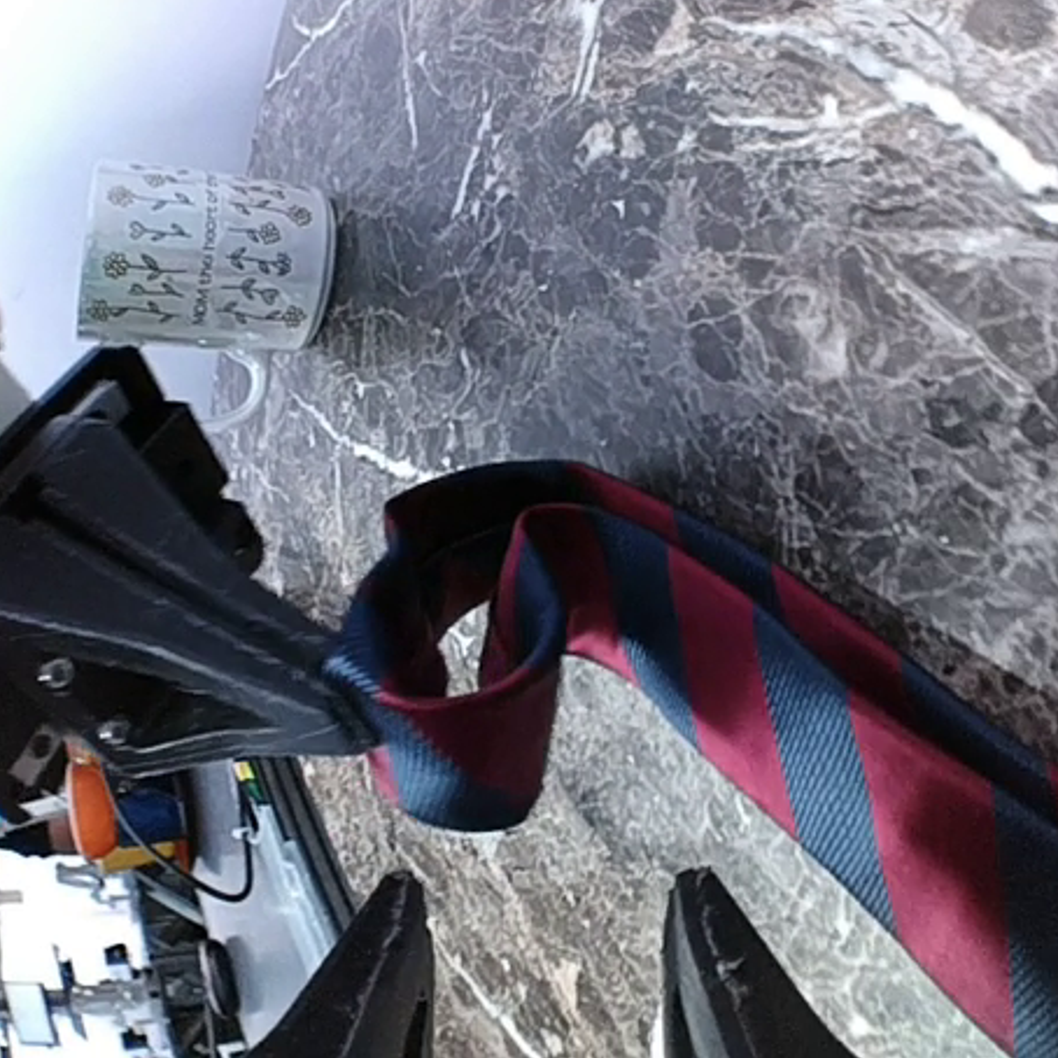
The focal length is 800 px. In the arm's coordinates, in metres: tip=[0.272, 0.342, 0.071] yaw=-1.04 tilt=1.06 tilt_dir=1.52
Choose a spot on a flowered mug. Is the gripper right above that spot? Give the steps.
Flowered mug: pixel (201, 257)
Spot straight below the gripper: (797, 822)
Error right in the picture ≈ -0.263 m
Error up in the picture ≈ 0.172 m
Picture right, in the arm's axes = (cos(yaw), sin(yaw)) = (cos(-1.04), sin(-1.04)) = (0.506, -0.862)
Picture up, in the arm's axes = (-sin(yaw), cos(yaw)) = (0.862, 0.506)
Move = error right × picture right + error up × picture up = -0.263 × (0.506, -0.862) + 0.172 × (0.862, 0.506) = (0.015, 0.314) m
Goal = tip + move = (0.272, 0.342) + (0.015, 0.314) = (0.287, 0.656) m
Length of the move = √(0.015² + 0.314²) = 0.314 m
Lined up (within 0.02 m)? 0.314 ≥ 0.02, so no
